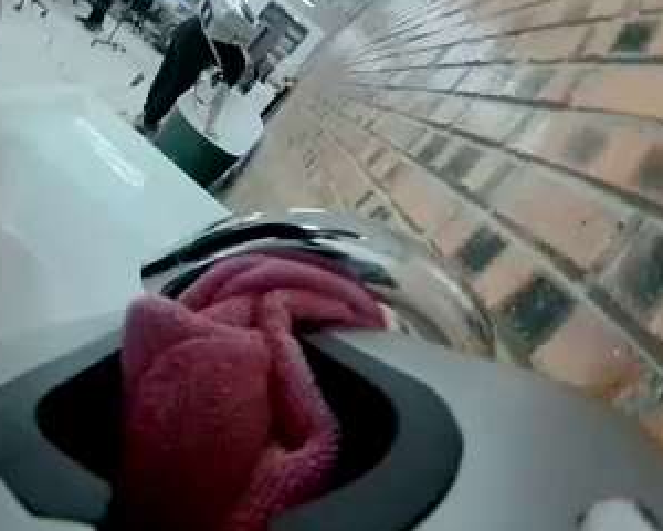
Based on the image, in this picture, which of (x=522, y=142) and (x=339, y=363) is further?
(x=522, y=142)

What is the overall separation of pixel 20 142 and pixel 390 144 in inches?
22.82

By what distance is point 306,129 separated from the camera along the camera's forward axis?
122.6cm

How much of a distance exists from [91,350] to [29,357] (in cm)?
1.5

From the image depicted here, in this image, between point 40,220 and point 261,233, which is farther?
point 40,220

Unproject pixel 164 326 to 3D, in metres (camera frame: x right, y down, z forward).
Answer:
(-0.040, 0.017, 0.081)

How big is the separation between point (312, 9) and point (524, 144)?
410.4 cm

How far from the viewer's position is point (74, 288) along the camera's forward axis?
0.353 metres

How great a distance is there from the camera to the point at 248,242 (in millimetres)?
108

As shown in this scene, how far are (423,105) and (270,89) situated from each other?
11.018 ft

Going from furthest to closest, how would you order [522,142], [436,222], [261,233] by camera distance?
[436,222]
[522,142]
[261,233]

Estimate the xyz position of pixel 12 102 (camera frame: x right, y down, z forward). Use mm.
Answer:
(-450, -203, 294)

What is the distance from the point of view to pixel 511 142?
0.323 metres

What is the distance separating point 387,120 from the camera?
0.620m

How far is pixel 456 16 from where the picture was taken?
0.618 m

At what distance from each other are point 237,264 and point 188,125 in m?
1.848

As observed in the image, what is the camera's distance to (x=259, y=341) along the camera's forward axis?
0.087 meters

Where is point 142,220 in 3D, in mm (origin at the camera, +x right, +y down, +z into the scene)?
(-271, -53, 438)

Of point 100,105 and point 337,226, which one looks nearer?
point 337,226

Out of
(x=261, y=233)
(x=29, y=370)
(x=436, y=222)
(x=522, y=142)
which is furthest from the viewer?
(x=436, y=222)

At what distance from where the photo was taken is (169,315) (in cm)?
8.4

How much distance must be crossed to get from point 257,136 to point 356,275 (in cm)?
240.5

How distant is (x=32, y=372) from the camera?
58 mm
